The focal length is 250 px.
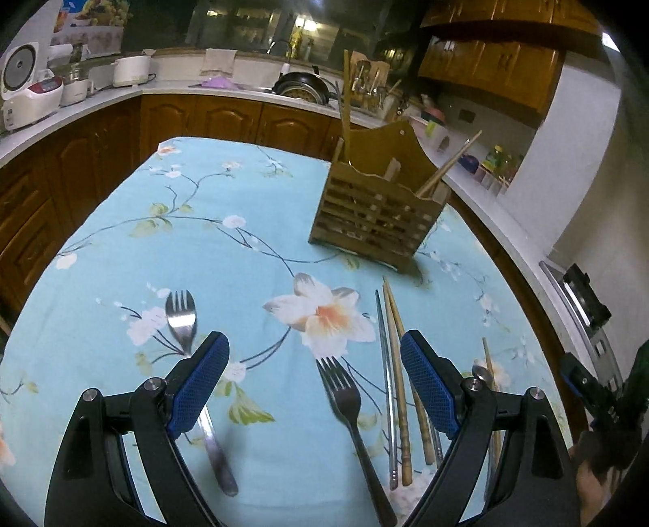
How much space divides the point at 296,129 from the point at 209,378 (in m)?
1.286

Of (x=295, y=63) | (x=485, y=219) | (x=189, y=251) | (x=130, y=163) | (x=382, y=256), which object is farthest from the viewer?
(x=295, y=63)

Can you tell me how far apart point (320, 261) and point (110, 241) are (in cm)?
26.4

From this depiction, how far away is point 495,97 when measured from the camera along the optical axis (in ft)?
2.517

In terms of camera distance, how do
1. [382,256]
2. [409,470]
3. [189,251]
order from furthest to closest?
[382,256] → [189,251] → [409,470]

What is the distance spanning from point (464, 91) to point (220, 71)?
1610 millimetres

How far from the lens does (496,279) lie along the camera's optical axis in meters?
0.423

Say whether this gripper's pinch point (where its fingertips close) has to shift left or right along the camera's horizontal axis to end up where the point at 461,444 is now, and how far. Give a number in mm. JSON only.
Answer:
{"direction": "right", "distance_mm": 39}

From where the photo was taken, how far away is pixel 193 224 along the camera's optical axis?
0.288 metres

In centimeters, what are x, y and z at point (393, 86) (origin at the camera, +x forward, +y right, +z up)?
(123.1, 51.6, 114.5)

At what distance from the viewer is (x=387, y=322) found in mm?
264

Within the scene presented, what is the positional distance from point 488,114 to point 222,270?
1.718 meters

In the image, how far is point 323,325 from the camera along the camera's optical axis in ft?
0.786

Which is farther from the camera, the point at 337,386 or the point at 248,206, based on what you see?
the point at 248,206

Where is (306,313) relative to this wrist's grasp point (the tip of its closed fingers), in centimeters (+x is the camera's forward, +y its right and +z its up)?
(11.4, -0.5, -1.2)

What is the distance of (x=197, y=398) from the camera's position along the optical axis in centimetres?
7.5

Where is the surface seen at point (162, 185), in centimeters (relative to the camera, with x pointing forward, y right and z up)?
(33.2, -23.9, 12.8)

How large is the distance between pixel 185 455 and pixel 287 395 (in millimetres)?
95

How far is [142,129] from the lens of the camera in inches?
39.41

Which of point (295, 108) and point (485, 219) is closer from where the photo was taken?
point (485, 219)

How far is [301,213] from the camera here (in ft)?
1.224

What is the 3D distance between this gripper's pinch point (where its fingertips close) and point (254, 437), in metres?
0.100

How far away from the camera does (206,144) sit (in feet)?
1.595

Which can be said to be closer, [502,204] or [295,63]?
[502,204]

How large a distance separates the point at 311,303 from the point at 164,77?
1973mm

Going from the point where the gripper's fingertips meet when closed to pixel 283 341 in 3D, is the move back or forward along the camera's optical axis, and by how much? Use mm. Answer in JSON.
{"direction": "forward", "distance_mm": 84}

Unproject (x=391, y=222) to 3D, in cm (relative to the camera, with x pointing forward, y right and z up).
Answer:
(29.2, 9.6, 5.4)
